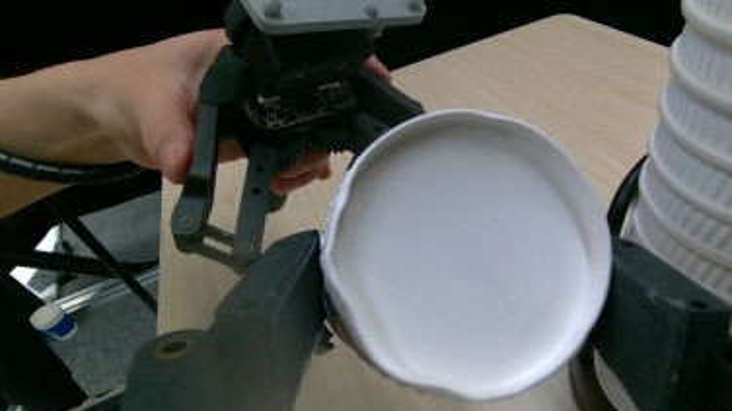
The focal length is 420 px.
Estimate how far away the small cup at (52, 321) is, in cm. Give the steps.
Physical span ≈ 11.5 cm
Edge pixels: (39, 308), (68, 337)
Span in the image = √((68 − 39)² + (337 − 308)²) = 41 px
Depth = focal length × physical span ÷ span in the image = 420 × 11.5 ÷ 41 = 117.8 cm
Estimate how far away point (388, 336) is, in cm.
8.3
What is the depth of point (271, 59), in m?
0.148
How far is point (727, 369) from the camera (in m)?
0.067
